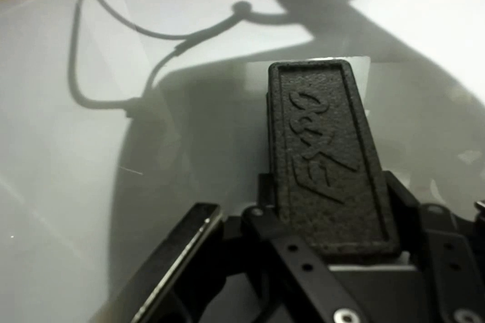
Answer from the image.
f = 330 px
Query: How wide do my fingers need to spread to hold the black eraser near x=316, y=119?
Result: Roughly 4.9 cm.
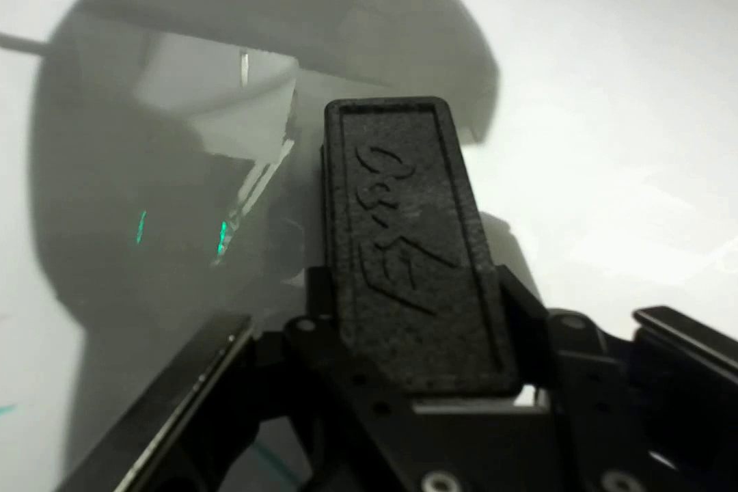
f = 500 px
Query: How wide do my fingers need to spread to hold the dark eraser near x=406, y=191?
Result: Roughly 4.9 cm.
